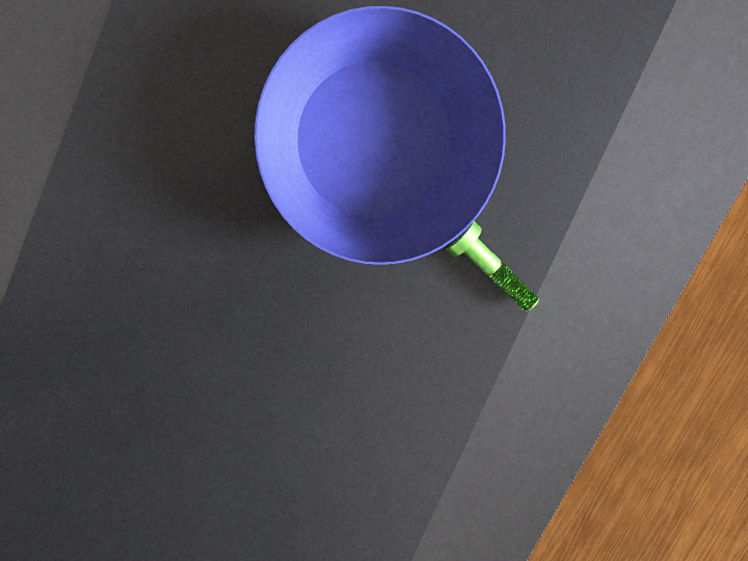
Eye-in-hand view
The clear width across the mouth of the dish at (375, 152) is 127 millimetres.
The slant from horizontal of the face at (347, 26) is 65 degrees.
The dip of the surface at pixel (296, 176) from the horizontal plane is 53 degrees.
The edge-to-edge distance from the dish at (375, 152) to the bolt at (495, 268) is 11 millimetres.
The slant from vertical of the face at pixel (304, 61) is 31 degrees.
